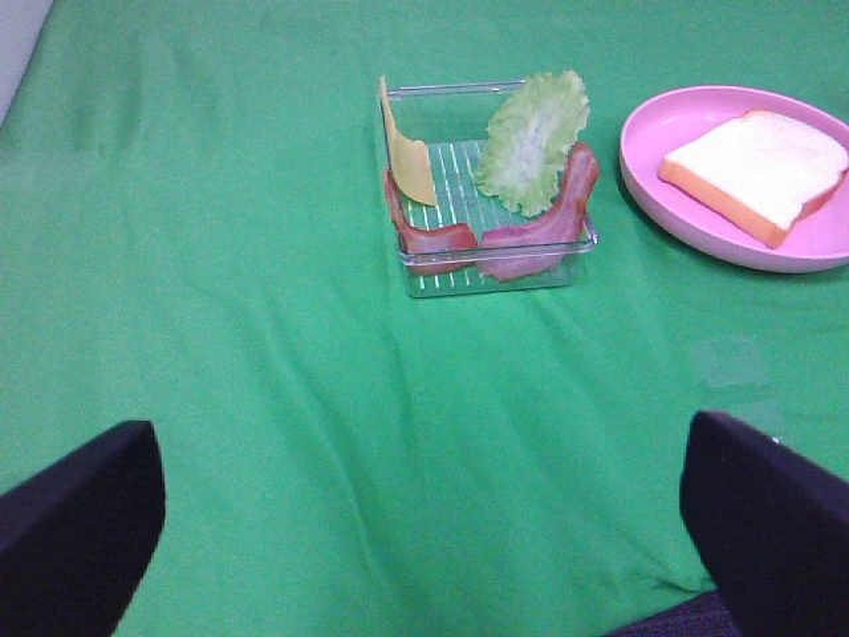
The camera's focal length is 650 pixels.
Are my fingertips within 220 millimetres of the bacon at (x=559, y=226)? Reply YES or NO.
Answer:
NO
